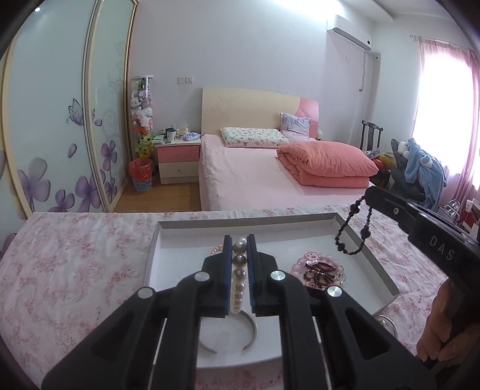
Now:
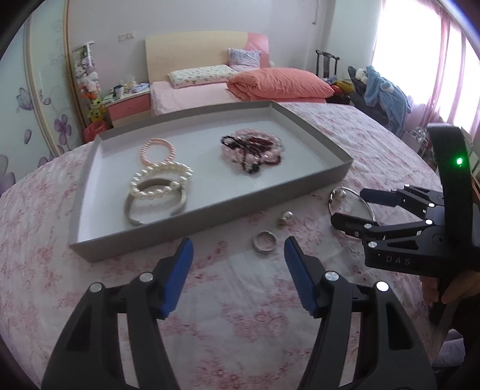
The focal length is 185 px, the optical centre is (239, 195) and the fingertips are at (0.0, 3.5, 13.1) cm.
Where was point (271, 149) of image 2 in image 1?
[334, 279]
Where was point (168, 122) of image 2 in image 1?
[233, 227]
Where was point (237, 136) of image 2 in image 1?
[305, 260]
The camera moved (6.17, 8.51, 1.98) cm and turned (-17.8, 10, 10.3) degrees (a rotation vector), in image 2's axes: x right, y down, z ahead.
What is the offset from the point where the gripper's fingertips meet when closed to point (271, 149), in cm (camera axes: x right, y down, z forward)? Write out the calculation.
In image 1: (334, 279)
Lens distortion: too large to triangulate
Estimated depth ≈ 23.9 cm
Right of the camera ≈ 4.2 cm
Down from the camera ≈ -6.2 cm
Offset = (right, down, depth) - fingertips = (4.2, -6.2, 23.9) - (0.0, 3.5, 13.1) = (4.2, -9.7, 10.8) cm
Would closing now pinch that exact spot? no
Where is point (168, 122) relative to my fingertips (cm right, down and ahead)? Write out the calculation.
In image 1: (233, 227)
Lens distortion: too large to triangulate
Estimated depth ≈ 27.0 cm
Right of the camera ≈ -11.7 cm
Down from the camera ≈ -12.0 cm
Offset = (right, down, depth) - fingertips = (-11.7, -12.0, 27.0) - (0.0, 3.5, 13.1) = (-11.7, -15.5, 13.9) cm
Would closing now pinch that exact spot? no
